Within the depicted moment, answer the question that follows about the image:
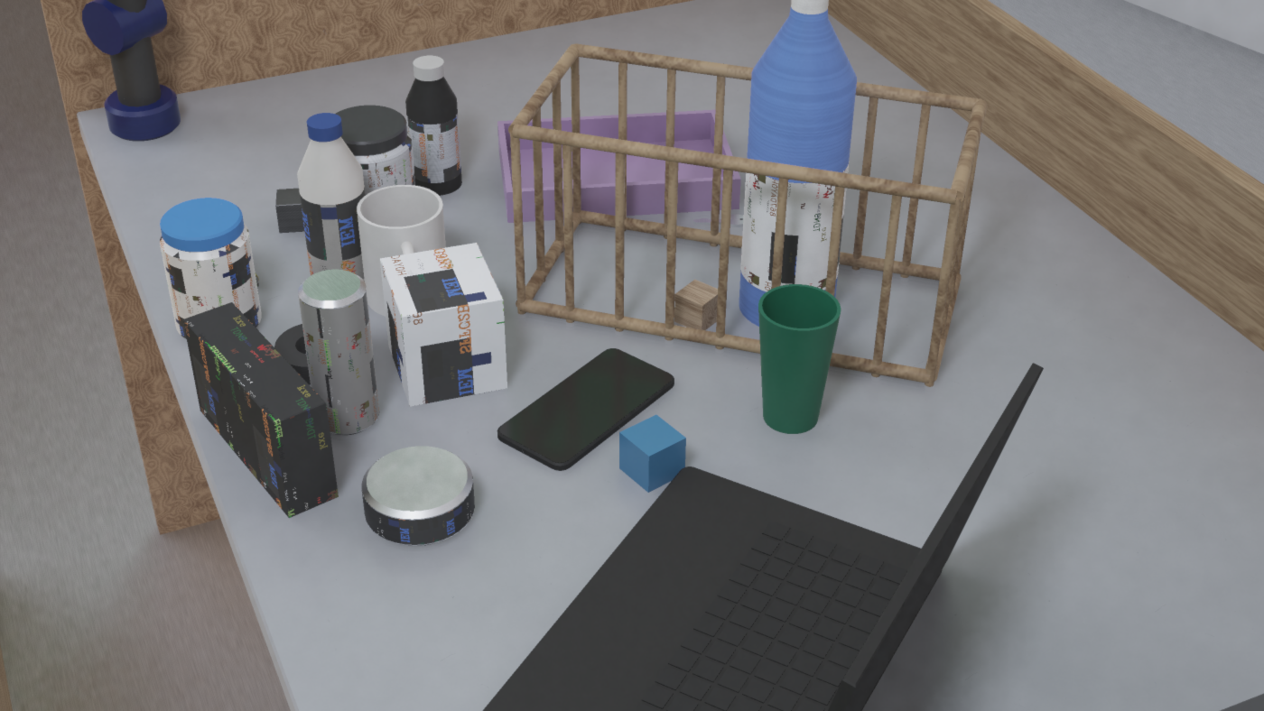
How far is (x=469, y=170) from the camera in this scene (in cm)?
169.5

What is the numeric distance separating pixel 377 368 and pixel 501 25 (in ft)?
2.22

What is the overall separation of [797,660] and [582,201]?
626 mm

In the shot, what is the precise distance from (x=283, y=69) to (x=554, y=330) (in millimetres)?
605

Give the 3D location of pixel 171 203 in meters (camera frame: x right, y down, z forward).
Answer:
(-0.464, -0.153, 1.638)

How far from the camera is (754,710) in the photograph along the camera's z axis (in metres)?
1.09

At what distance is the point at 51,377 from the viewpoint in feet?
7.99

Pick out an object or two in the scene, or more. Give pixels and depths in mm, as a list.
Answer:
- box [444,324]: 1334 mm
- can [418,495]: 1228 mm

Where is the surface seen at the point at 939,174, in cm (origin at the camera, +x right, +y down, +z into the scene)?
(32.1, -18.9, 169.6)

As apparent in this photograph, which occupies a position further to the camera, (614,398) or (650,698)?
(614,398)

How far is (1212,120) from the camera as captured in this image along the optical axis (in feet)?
10.24

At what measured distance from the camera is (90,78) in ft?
5.83

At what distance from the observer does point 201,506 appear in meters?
2.16

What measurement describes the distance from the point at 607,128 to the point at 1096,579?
75.4 centimetres

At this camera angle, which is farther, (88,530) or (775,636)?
(88,530)

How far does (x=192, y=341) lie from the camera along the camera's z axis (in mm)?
1308

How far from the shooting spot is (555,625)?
1151 millimetres

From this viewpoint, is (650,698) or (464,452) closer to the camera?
(650,698)
